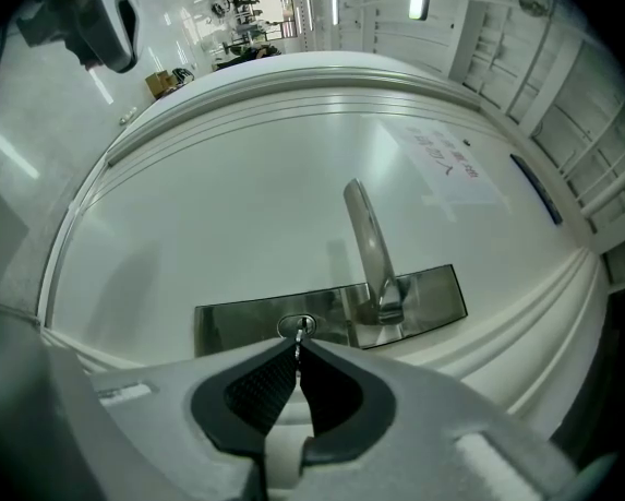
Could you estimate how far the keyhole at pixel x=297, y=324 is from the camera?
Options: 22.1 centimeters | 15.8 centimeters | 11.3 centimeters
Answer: 15.8 centimeters
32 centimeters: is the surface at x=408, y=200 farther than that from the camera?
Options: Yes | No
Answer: No
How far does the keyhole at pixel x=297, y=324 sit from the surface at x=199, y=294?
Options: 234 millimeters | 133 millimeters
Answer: 133 millimeters
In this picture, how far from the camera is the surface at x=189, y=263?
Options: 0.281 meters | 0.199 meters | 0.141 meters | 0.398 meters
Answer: 0.199 meters
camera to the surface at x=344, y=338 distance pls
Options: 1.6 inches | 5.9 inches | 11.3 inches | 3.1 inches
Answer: 5.9 inches
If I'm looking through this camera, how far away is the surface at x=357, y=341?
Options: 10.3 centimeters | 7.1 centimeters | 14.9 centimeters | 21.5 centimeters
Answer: 14.9 centimeters
